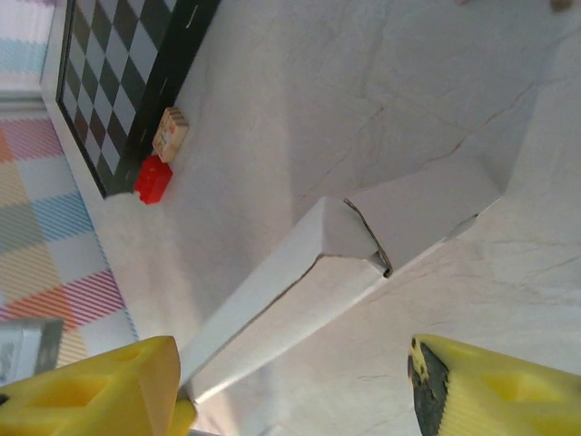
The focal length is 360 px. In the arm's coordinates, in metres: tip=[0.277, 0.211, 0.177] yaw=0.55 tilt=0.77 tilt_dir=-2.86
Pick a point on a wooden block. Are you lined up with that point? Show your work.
Wooden block: pixel (172, 129)
Spot straight below the gripper: (365, 303)
Error right in the image ≈ -0.305 m
Error up in the image ≈ 0.050 m
Image right, in the arm's axes = (cos(yaw), sin(yaw)) = (cos(0.55), sin(0.55)) = (0.853, 0.523)
Image up, in the arm's axes = (-sin(yaw), cos(yaw)) = (-0.523, 0.853)
Move = error right · image right + error up · image up = -0.305 · (0.853, 0.523) + 0.050 · (-0.523, 0.853) = (-0.286, -0.117) m
Goal = tip + move = (0.277, 0.211) + (-0.286, -0.117) = (-0.009, 0.094) m
Length of the move = √((-0.286)² + (-0.117)²) = 0.309 m
Lined up (within 0.02 m)? 0.309 ≥ 0.02, so no
